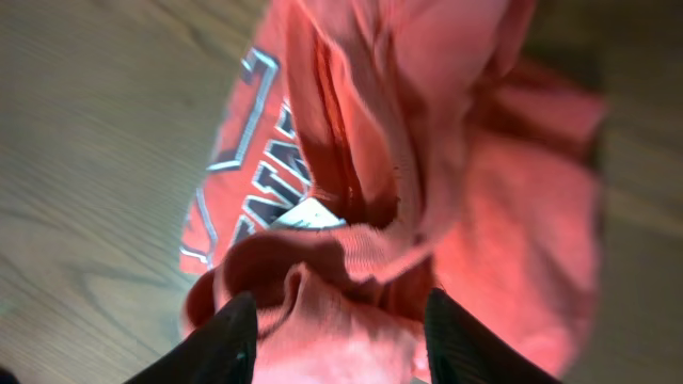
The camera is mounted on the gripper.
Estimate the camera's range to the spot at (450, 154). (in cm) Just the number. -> 19.3
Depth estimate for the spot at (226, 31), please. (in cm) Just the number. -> 22.3
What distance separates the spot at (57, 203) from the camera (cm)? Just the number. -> 28.5
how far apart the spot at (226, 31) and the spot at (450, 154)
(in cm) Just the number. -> 16.1
